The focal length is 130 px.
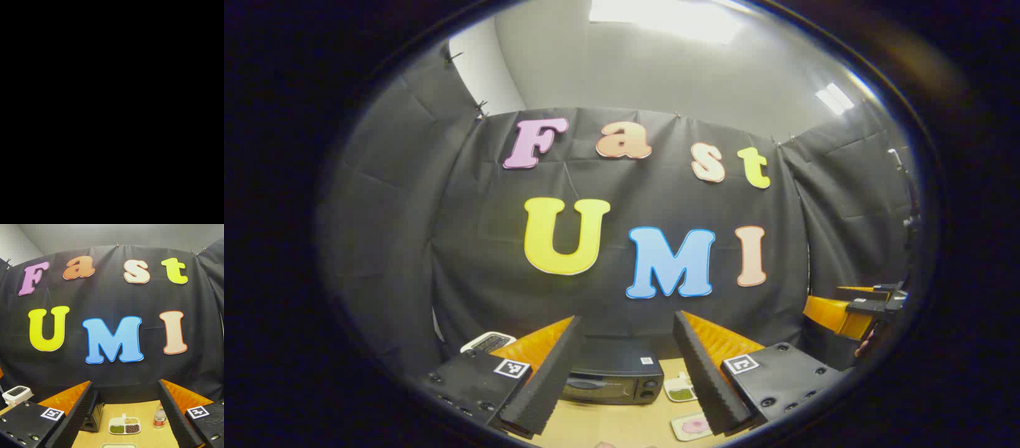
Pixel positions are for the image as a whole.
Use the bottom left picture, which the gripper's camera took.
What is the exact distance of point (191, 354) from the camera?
0.650 m

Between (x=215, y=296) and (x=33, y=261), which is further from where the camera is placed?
(x=33, y=261)

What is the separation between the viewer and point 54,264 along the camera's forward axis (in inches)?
29.13

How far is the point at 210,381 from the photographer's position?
1.924 feet

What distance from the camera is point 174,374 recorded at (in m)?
0.663

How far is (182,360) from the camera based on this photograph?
2.161ft

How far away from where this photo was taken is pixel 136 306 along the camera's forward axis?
687 mm

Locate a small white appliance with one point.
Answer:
[17, 393]

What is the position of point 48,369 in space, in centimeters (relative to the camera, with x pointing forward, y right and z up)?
(72.7, -42.7, -25.2)

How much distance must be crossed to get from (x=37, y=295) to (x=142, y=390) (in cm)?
102.4

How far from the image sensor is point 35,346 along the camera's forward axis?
728mm

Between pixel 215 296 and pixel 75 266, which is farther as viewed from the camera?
pixel 75 266

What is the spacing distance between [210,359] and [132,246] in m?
1.084

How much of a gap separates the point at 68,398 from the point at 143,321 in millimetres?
645

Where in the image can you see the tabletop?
[154,446]

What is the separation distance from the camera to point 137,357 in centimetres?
68.2

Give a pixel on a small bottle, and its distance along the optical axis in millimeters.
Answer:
(159, 418), 393 millimeters

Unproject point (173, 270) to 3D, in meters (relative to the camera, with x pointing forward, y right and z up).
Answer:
(0.664, 0.418, 0.514)

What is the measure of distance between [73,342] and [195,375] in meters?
0.819
